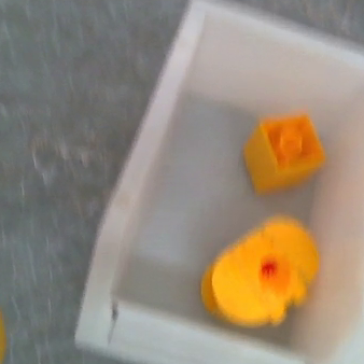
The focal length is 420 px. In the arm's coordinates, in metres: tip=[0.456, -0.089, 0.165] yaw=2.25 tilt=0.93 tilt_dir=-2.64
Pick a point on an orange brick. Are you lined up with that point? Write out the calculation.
Orange brick: pixel (285, 151)
Where the gripper would land if lowered straight down: (152, 348)
Error right in the picture ≈ 0.072 m
Error up in the picture ≈ 0.107 m
Picture right, in the arm's axes = (cos(yaw), sin(yaw)) = (cos(2.25), sin(2.25)) = (-0.628, 0.778)
Picture up, in the arm's axes = (-sin(yaw), cos(yaw)) = (-0.778, -0.628)
Move = error right · picture right + error up · picture up = 0.072 · (-0.628, 0.778) + 0.107 · (-0.778, -0.628) = (-0.128, -0.011) m
Goal = tip + move = (0.456, -0.089) + (-0.128, -0.011) = (0.328, -0.100) m
Length of the move = √((-0.128)² + (-0.011)²) = 0.128 m
Lined up (within 0.02 m)? 0.128 ≥ 0.02, so no
